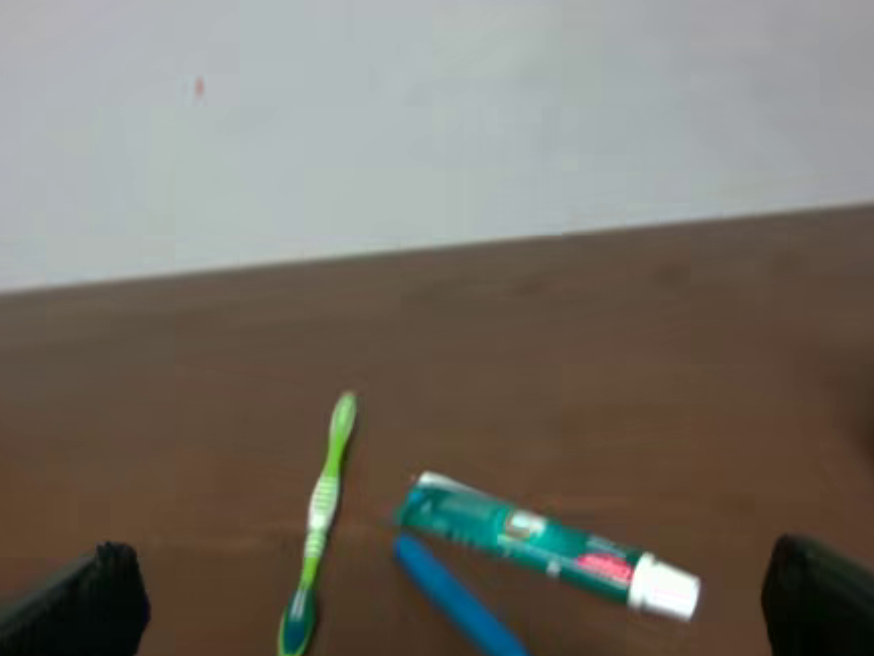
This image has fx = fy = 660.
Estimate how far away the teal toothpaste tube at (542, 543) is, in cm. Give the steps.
True size ≈ 14.1 cm
Endpoints: (408, 495), (697, 600)
Size in the image = √((697 − 408)² + (600 − 495)²) = 307 px
Depth = focal length × true size / size in the image = 660 × 14.1 / 307 = 30.3 cm
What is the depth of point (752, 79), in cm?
53.4
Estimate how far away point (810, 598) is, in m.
0.08
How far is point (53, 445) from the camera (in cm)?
41.4
